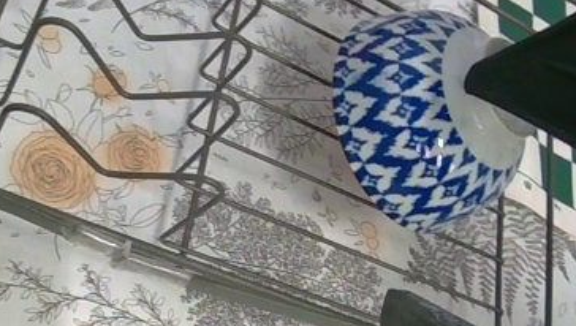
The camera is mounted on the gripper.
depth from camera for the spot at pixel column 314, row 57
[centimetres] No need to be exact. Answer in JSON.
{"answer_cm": 41}
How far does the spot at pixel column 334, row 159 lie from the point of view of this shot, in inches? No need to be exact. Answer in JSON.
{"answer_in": 16}
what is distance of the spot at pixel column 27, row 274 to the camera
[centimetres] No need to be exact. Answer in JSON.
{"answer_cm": 28}
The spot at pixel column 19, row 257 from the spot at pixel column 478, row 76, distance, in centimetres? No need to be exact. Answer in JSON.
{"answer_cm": 21}
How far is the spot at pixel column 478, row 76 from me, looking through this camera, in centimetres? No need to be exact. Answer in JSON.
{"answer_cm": 31}
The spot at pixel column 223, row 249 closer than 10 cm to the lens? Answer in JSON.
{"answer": false}
